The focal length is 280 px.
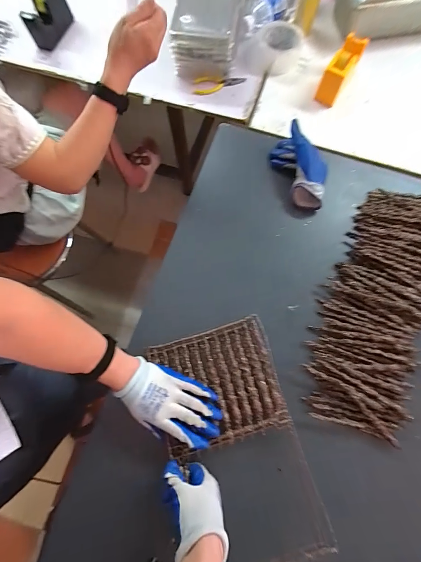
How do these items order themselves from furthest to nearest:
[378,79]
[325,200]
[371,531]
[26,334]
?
[378,79] → [325,200] → [371,531] → [26,334]

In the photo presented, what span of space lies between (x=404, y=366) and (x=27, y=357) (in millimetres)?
588

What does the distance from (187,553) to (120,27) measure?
0.777m

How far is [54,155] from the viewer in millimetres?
525

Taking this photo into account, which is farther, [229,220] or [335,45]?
[335,45]

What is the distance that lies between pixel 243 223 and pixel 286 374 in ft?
1.118

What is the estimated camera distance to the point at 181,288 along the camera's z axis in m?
0.753

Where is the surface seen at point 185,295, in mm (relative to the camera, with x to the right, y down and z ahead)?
(-69, 38, 758)

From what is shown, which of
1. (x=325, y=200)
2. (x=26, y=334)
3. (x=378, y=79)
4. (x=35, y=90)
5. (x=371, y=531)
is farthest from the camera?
(x=35, y=90)

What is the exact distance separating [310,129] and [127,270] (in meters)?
1.013

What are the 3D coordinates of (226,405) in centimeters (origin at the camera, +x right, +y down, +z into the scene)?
(2.8, 21.5, 48.3)

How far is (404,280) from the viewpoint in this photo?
1.750ft

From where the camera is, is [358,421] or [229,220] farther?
[229,220]

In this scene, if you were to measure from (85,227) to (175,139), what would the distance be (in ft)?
1.798

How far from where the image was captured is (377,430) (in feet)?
1.560

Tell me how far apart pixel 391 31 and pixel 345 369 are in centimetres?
84.0

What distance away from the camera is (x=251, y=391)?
48.8 centimetres

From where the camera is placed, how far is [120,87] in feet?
1.690

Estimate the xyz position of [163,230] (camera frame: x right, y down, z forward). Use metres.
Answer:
(-0.239, -0.259, 1.436)

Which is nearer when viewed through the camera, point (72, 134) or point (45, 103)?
point (72, 134)

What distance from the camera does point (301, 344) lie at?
1.755 feet

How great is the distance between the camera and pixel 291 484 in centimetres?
46.0

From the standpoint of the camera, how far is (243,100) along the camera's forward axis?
2.300ft
